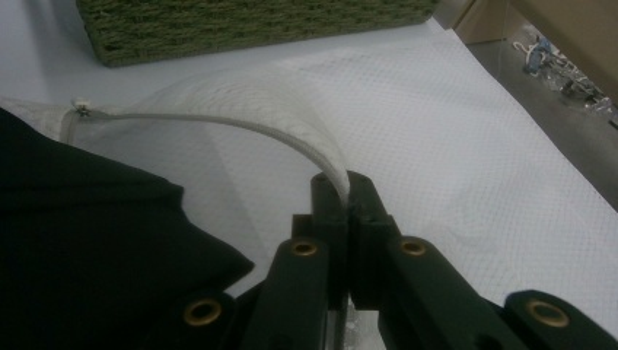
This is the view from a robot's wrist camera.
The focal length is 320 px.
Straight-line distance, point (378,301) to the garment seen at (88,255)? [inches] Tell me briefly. Best guess: 3.1 in.
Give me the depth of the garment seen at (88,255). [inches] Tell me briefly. About 3.5 in from the camera.
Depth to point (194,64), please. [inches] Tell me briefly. I'd say 10.8 in.
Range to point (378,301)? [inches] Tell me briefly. Approximately 3.1 in.
